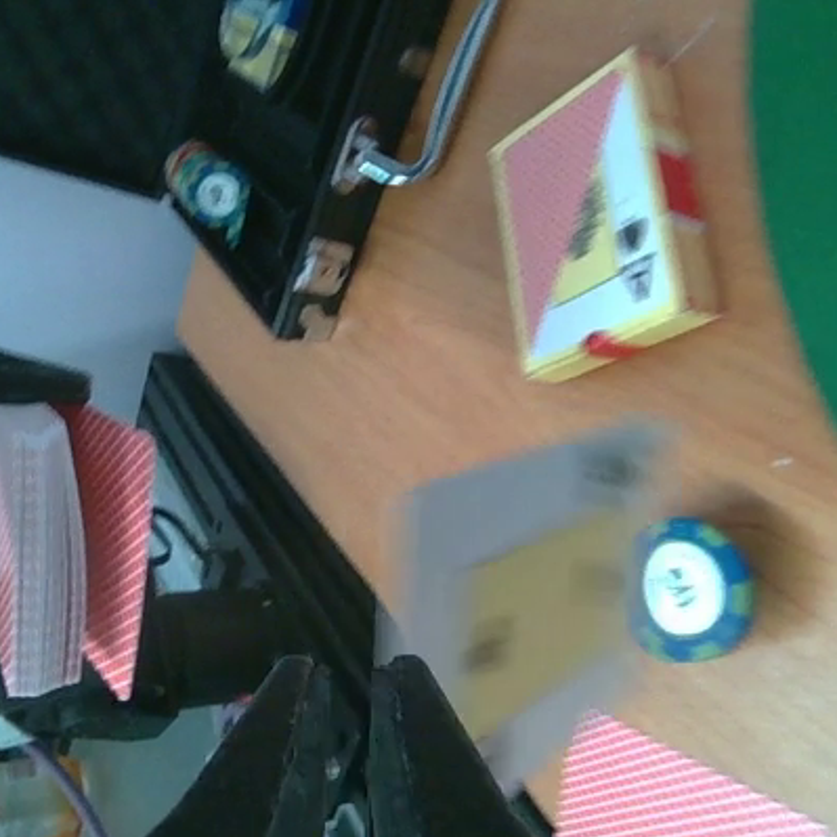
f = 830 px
Is the yellow box at [609, 273] or the blue-edged chip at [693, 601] the larger object in real life?
1: the yellow box
2: the blue-edged chip
Answer: 1
As the frame is displayed, does the red card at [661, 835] sit down or up from the blue-edged chip?
1: up
2: down
Answer: 2
Left or right: in which direction does the blue-edged chip need to move to be horizontally centred, with the camera kept still?
1: right
2: left
Answer: 2
Up or down in the image: which way must the yellow box at [609, 273] move to reach the red card?
1: up
2: down
Answer: 2
